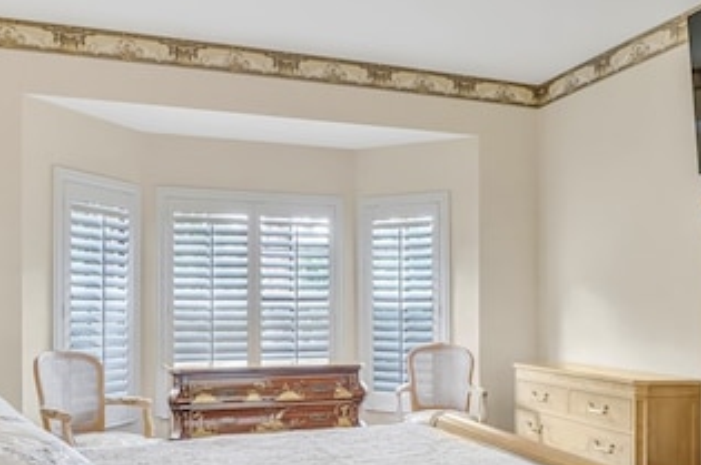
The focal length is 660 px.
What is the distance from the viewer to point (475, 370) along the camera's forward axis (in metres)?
4.57

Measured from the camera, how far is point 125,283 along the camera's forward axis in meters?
4.44

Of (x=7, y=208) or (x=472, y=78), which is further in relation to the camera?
(x=472, y=78)

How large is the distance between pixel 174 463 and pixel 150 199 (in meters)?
2.86

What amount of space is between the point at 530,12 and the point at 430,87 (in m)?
1.07

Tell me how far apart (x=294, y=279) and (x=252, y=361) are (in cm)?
69

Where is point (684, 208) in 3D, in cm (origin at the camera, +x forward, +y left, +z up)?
(371, -182, 11)

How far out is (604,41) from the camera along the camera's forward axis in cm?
417

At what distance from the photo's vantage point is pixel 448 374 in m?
4.51

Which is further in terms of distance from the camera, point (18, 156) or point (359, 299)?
point (359, 299)

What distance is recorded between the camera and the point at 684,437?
3407mm

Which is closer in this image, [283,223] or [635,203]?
[635,203]

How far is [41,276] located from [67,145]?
0.83m

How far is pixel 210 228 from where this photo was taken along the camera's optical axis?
4.78 metres

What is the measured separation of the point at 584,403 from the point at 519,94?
2.32m

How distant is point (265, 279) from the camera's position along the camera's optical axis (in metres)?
4.87

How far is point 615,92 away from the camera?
4.27m

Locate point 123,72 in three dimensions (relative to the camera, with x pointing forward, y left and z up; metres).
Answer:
(4.04, 1.34, 0.92)

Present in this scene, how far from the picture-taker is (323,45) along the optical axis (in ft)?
14.0

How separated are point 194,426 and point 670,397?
2.62 metres

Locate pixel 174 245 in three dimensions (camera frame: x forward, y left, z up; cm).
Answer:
(468, 125, -11)
